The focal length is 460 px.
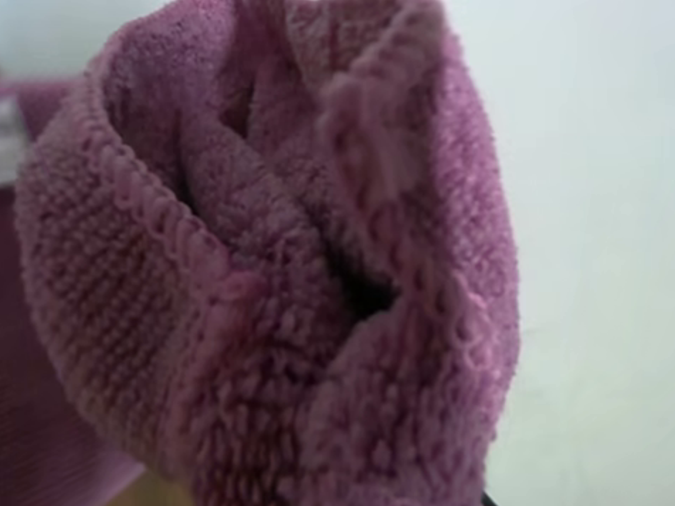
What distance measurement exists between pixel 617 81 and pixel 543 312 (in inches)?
6.04

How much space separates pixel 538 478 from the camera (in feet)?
1.38

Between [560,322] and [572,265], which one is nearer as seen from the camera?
[572,265]

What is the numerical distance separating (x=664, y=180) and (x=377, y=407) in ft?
0.75

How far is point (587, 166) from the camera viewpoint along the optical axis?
224 mm

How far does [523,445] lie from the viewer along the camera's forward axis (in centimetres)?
39.1

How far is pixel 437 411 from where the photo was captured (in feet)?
0.20

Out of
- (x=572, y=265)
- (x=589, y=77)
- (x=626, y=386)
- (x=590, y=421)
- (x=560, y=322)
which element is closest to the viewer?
(x=589, y=77)

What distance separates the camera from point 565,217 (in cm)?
24.6

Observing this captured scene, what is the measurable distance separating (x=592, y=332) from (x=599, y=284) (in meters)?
0.04

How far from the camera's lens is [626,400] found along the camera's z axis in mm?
327

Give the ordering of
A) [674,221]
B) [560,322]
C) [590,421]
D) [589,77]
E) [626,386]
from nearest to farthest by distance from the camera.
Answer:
[589,77]
[674,221]
[560,322]
[626,386]
[590,421]

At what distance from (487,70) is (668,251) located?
148 mm

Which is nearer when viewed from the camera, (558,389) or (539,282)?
(539,282)

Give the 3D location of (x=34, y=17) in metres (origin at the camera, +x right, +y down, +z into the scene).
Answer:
(-0.148, -0.116, 0.241)

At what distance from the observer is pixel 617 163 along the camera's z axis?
0.22 metres

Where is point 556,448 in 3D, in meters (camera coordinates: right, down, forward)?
(0.192, 0.171, 0.384)

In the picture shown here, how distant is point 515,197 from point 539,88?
0.06 m

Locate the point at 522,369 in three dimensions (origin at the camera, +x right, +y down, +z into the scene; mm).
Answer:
(138, 87, 330)

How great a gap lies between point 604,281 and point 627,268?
0.050 ft

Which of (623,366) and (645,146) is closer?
(645,146)

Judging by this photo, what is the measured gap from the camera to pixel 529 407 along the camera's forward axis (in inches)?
14.08

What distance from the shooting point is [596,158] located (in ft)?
0.72
